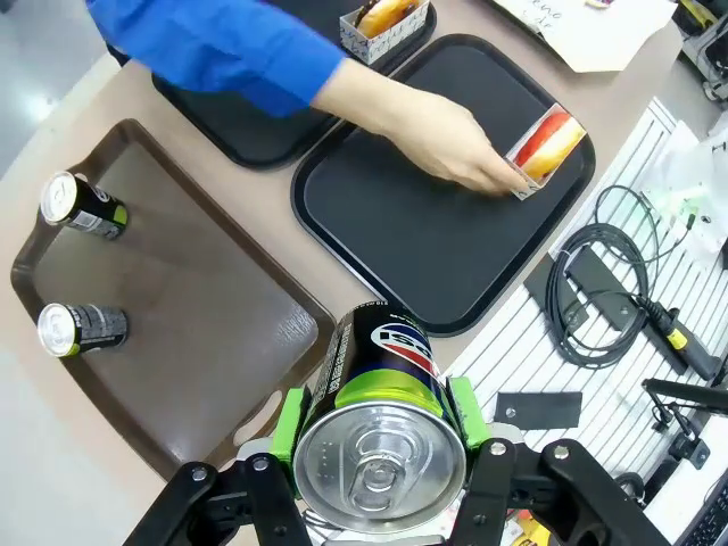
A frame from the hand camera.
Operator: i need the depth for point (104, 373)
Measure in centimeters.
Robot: 40.0 centimeters.
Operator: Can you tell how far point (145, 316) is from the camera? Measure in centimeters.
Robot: 40.4 centimeters.
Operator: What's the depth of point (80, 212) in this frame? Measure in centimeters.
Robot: 31.5 centimeters.
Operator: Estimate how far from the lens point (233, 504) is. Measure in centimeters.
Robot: 9.4 centimeters.
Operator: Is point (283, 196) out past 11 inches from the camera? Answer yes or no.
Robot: Yes.
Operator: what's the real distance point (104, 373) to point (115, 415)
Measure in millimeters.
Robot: 51 millimeters.
